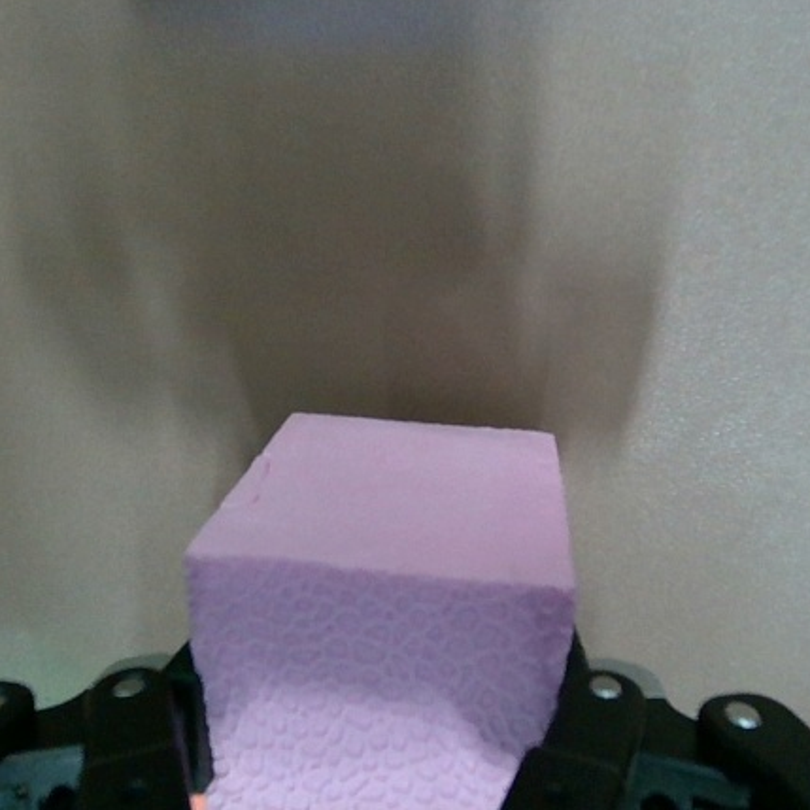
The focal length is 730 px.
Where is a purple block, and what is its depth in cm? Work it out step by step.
Pixel: (382, 574)
Edges: (191, 612), (573, 612)
Apparent size = 573 - 191 = 382 px
True size ~ 5.9 cm
Distance = focal length * true size / apparent size = 730 * 5.9 / 382 = 11.3 cm
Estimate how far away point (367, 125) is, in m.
0.156
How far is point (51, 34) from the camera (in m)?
0.160
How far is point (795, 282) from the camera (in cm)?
15.5
